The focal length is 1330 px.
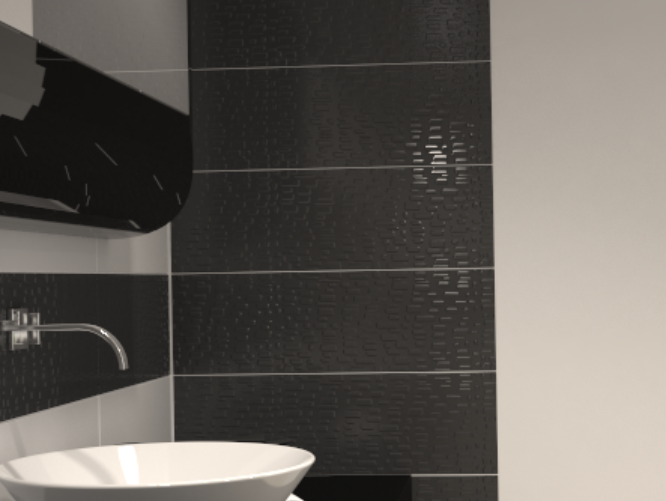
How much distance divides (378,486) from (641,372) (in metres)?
0.77

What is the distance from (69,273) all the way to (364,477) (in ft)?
3.56

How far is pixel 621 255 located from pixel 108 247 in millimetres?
1352

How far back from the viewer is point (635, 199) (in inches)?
140

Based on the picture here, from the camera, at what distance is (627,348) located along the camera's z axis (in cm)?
354

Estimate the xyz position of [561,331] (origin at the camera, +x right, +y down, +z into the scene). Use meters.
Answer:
(0.62, 0.22, 3.56)

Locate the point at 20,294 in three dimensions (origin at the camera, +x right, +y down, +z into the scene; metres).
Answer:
(-0.60, 0.09, 2.62)

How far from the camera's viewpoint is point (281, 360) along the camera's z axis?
3665 millimetres

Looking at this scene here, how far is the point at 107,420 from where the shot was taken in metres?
3.14

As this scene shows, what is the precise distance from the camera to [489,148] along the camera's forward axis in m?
3.60

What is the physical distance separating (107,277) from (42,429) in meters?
0.54

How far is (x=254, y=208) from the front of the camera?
3683 millimetres

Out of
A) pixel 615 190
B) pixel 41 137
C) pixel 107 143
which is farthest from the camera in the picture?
pixel 615 190

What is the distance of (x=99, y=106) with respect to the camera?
231cm

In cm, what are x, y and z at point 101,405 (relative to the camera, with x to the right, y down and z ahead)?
(-53, 36, 309)

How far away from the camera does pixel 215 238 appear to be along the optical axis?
370cm

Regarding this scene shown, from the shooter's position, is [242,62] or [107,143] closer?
[107,143]

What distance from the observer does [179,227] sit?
12.2ft

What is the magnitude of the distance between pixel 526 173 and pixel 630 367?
0.59m

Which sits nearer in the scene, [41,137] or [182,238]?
[41,137]

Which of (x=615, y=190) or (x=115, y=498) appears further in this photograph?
(x=615, y=190)

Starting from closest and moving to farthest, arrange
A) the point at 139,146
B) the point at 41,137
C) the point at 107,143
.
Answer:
the point at 41,137
the point at 107,143
the point at 139,146

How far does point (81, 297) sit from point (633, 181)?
1.50m
